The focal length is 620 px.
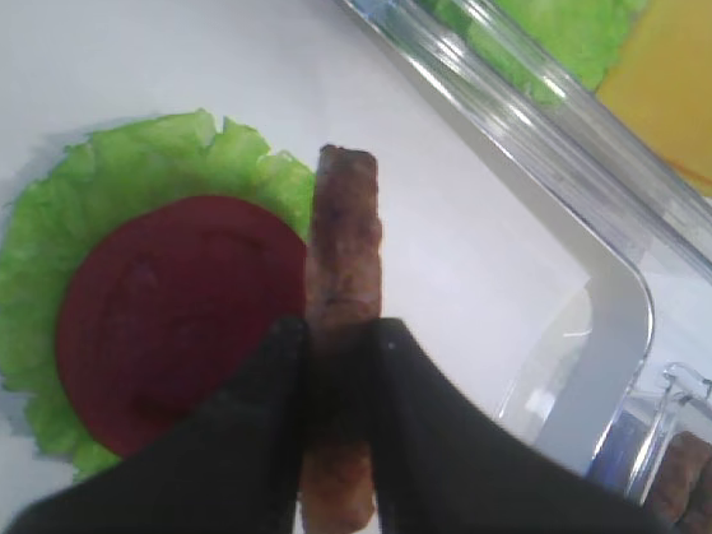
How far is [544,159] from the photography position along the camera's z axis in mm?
251

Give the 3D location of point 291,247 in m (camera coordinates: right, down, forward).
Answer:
(-0.022, -0.006, 0.205)

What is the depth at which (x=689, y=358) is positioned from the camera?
31.8cm

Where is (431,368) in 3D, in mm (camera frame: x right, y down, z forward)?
(12, 16, 97)

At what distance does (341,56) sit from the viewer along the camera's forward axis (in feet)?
0.77

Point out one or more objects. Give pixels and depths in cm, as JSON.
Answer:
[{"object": "brown patty", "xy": [344, 297], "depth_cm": 11.5}]

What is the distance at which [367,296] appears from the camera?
4.59 inches

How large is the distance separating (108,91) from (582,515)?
0.628 feet

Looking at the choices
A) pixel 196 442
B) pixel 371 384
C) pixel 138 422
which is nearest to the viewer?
pixel 196 442

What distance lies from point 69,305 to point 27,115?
0.06 meters

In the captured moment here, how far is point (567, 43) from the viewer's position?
0.25 meters

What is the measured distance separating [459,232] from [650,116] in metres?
0.09

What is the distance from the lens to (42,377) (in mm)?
184

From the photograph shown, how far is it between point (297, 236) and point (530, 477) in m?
0.15

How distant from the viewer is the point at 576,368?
285 millimetres

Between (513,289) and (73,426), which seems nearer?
(73,426)

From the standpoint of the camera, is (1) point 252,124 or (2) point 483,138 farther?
(2) point 483,138

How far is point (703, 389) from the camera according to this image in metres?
0.26
